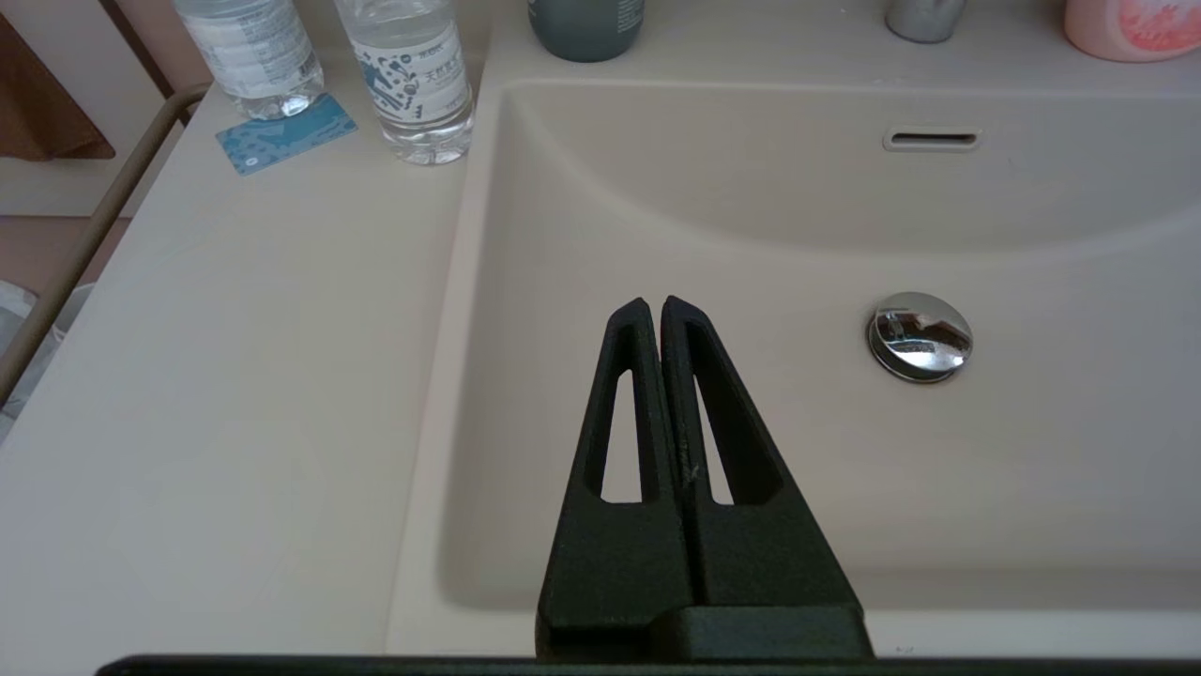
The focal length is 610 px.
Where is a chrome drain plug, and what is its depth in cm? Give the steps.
Pixel: (919, 337)
Endpoints: (876, 306), (960, 369)
Span in the image = sqrt((960 - 876)**2 + (369 - 306)**2) = 105 px
Actual span ~ 7.0 cm
Distance = focal length * actual span / span in the image = 610 * 7.0 / 105 = 40.7 cm
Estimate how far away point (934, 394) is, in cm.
41.7
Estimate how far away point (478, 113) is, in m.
0.386
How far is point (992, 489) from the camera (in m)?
0.378
